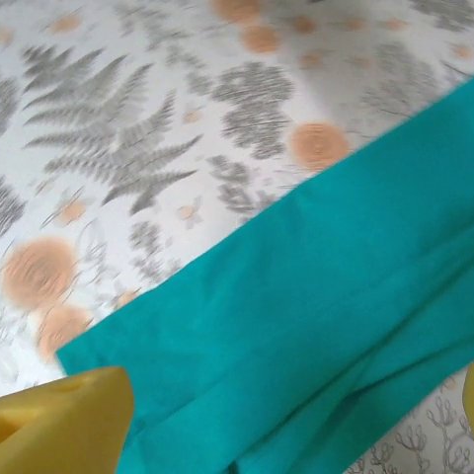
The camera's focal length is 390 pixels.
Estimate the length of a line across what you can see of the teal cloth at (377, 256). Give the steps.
Actual size ≈ 14.8 cm
Edge pixels: (321, 175), (455, 371)
Size in the image = √((455 − 321)² + (371 − 175)²) = 237 px
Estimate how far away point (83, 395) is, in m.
0.07
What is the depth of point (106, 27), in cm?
28.9
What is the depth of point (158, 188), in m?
0.25
